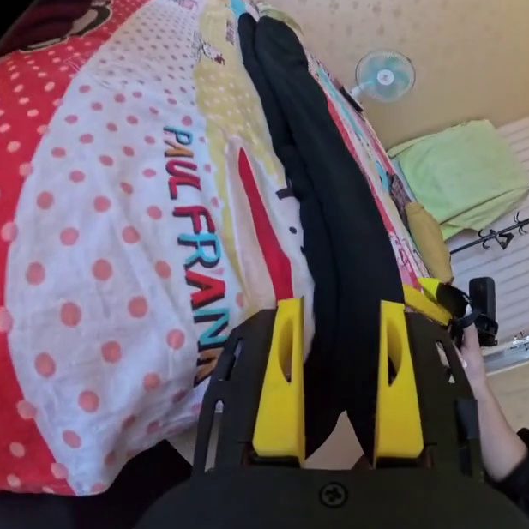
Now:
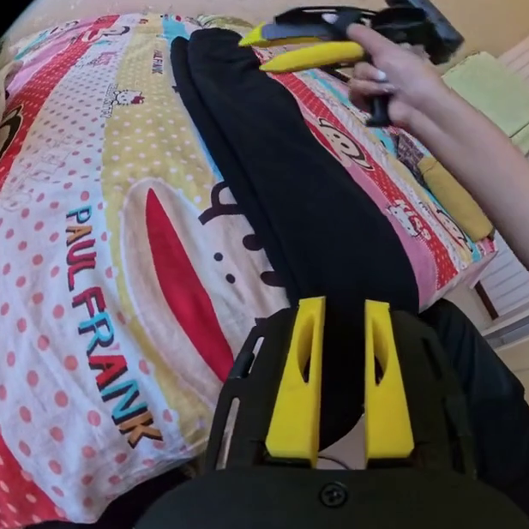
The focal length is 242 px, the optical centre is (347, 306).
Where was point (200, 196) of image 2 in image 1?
[276, 174]
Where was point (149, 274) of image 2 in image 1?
[248, 221]
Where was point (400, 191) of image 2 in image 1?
[392, 225]
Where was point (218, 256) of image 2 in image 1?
[292, 230]
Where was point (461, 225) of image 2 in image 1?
[430, 268]
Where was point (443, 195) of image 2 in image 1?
[421, 238]
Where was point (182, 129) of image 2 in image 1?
[255, 107]
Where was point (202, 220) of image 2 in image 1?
[279, 196]
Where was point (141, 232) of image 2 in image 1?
[239, 182]
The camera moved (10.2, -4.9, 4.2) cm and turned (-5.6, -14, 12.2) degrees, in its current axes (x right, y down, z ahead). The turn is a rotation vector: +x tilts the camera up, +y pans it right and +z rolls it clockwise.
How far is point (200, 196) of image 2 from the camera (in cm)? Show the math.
Match in image 1: (276, 174)
Lens distortion: too large to triangulate
Depth by eye: about 21.6 cm
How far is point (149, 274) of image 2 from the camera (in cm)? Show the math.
Match in image 1: (248, 221)
Lens distortion: too large to triangulate
Depth by eye: about 14.9 cm
